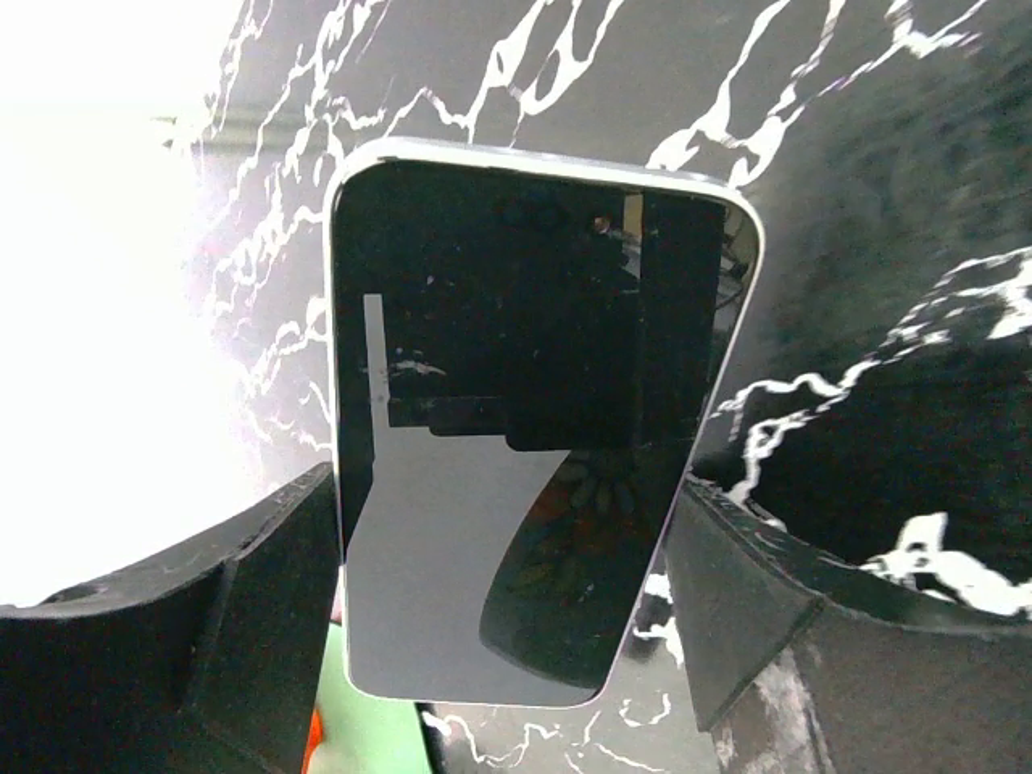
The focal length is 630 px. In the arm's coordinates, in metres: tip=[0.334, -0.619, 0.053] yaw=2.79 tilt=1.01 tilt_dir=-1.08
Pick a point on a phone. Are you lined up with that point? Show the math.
Phone: pixel (532, 355)
Spot straight below the gripper: (510, 474)
Error right in the image ~ 0.026 m
Error up in the image ~ 0.035 m
Image right, in the arm's axes = (cos(yaw), sin(yaw)) = (cos(2.79), sin(2.79)) = (-0.939, 0.344)
Image up, in the arm's axes = (-sin(yaw), cos(yaw)) = (-0.344, -0.939)
Move = error right * image right + error up * image up = 0.026 * (-0.939, 0.344) + 0.035 * (-0.344, -0.939) = (-0.036, -0.024) m
Target = tip + move = (0.334, -0.619) + (-0.036, -0.024) = (0.298, -0.643) m
Distance to move = sqrt((-0.036)**2 + (-0.024)**2) = 0.043 m
Lined up (within 0.02 m)? 0.043 >= 0.02, so no
